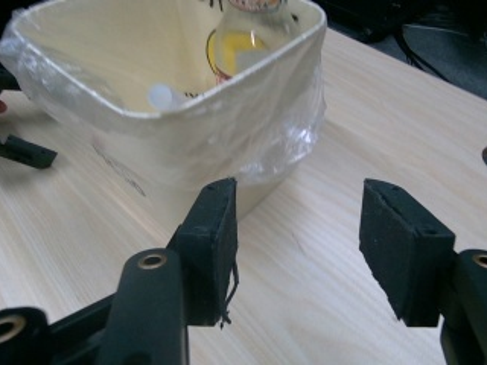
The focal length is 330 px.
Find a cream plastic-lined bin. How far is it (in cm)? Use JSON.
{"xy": [89, 50], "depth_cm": 25.2}
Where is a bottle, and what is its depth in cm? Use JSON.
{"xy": [256, 29], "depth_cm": 20.2}
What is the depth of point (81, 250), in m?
0.26
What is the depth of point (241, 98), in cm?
17.5
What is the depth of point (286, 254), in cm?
26.6
